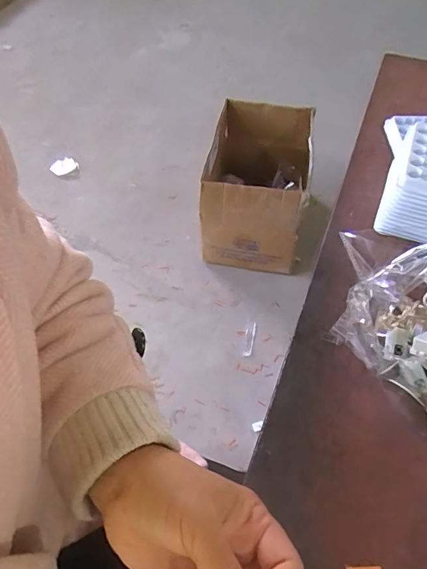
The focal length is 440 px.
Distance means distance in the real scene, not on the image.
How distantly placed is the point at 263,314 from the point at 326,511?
0.926 metres

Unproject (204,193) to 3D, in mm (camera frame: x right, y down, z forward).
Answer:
(-21, -244, 1165)

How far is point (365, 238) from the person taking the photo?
0.432 meters

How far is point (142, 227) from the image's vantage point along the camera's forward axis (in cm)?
142.2

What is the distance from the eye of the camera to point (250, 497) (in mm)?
266

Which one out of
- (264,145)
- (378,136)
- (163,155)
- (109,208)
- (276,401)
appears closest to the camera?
(276,401)

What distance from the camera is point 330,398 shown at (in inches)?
13.53

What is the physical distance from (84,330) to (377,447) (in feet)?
0.783

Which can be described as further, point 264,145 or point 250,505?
point 264,145

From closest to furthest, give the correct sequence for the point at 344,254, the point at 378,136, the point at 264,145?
the point at 344,254 → the point at 378,136 → the point at 264,145

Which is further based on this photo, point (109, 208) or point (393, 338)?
point (109, 208)

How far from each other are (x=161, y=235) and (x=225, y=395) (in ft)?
1.813

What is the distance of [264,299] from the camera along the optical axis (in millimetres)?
1253

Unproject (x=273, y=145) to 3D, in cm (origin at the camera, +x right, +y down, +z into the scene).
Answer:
(19.0, -43.3, 135.8)

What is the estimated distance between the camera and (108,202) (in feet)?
5.007

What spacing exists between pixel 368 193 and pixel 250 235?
725 mm

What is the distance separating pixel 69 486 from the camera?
27.8 centimetres

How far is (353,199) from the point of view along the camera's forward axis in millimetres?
471

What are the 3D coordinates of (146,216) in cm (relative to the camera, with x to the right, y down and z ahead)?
(-22.0, -22.5, 145.4)

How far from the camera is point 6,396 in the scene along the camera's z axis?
237 millimetres

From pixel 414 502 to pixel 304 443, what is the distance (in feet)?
0.270

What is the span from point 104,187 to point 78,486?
143.5cm

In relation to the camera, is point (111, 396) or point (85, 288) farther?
point (85, 288)
